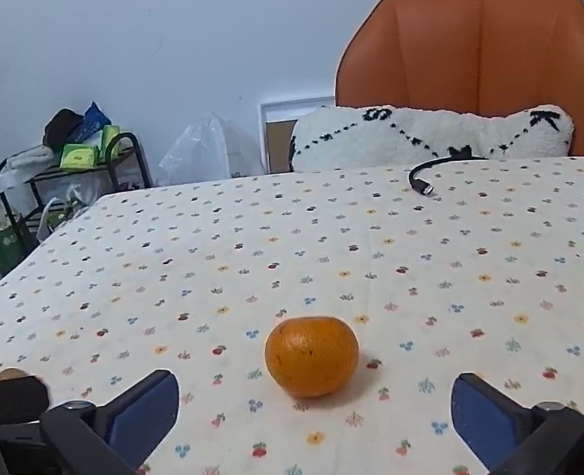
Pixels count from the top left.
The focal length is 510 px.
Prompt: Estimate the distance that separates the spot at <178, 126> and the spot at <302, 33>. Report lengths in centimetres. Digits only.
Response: 57.5

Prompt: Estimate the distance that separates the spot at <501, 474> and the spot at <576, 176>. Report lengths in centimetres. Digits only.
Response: 40.3

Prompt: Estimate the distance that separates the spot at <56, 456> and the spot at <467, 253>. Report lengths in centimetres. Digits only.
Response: 29.5

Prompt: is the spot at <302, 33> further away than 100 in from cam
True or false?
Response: False

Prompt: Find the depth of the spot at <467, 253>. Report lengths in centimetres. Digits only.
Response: 32.3

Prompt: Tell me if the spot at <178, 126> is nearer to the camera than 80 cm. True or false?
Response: False

